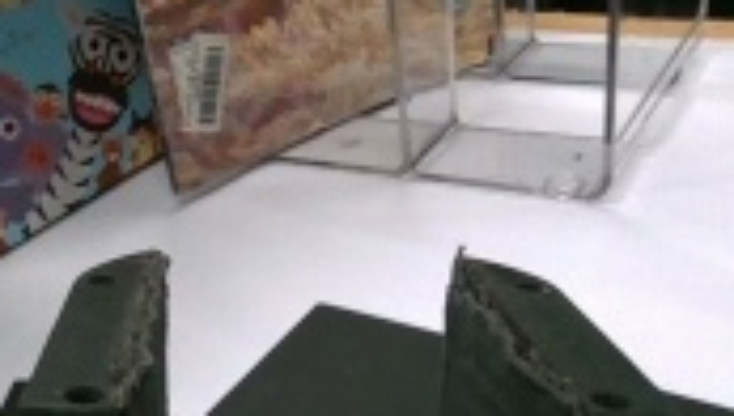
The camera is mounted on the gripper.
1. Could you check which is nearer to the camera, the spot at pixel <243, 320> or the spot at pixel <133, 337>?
the spot at pixel <133, 337>
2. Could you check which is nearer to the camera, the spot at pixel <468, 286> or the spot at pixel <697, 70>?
the spot at pixel <468, 286>
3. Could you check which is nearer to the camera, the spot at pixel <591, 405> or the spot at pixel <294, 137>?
the spot at pixel <591, 405>
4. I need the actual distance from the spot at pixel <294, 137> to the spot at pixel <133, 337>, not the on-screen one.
342 millimeters
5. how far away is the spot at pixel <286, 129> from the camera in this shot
418 millimeters
